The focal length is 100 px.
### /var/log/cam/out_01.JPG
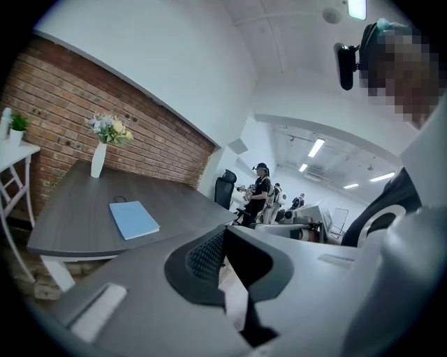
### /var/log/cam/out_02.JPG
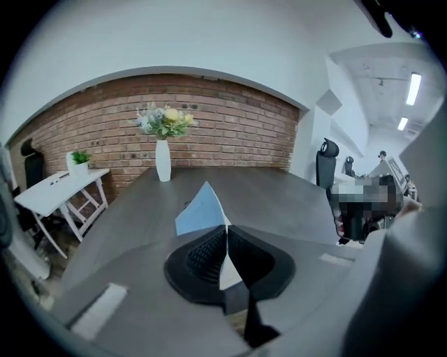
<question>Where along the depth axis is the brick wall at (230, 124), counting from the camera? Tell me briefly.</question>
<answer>Roughly 77 cm.</answer>
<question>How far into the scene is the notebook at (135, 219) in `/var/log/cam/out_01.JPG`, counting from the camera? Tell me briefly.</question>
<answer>I'd estimate 33 cm.</answer>
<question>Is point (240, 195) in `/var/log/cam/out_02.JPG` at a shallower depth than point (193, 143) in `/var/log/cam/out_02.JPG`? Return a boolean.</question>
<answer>True</answer>
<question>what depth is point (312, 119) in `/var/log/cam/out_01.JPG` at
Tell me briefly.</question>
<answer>The camera is 98 cm from point (312, 119) in `/var/log/cam/out_01.JPG`.</answer>
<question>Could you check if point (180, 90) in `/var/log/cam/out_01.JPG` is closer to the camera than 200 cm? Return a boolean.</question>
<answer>True</answer>
